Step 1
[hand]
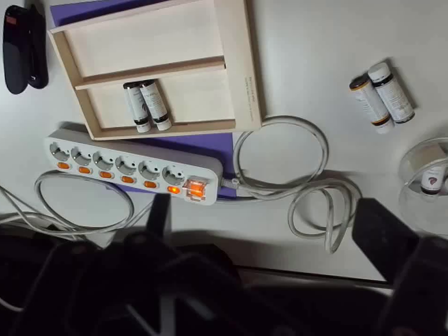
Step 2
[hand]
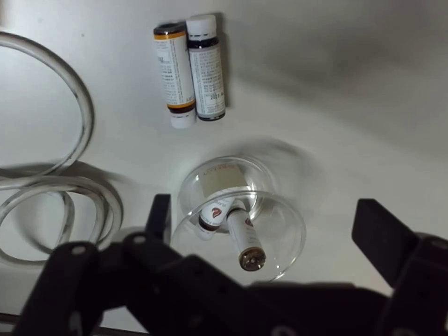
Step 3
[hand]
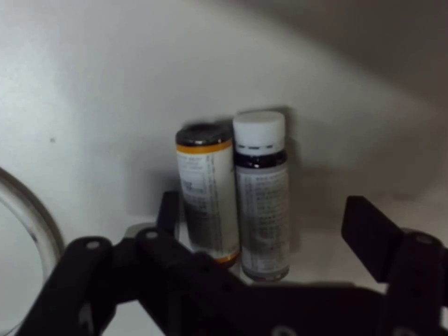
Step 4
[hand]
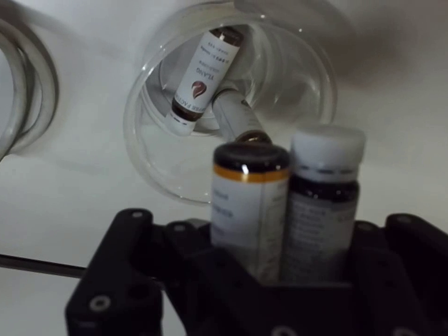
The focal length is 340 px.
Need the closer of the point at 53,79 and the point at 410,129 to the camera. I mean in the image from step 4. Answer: the point at 53,79
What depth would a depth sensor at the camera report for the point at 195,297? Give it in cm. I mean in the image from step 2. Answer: approx. 8.3 cm
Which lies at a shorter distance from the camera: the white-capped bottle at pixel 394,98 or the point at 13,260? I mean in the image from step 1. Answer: the white-capped bottle at pixel 394,98
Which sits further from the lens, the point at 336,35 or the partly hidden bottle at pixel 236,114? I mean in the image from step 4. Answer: the point at 336,35
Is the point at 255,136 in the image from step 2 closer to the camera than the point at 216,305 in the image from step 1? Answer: no
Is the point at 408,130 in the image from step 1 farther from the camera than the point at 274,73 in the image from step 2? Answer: yes
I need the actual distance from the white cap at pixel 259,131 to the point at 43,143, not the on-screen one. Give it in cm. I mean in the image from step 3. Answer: approx. 9.2 cm
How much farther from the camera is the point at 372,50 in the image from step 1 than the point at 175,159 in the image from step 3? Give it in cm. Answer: 27.4 cm
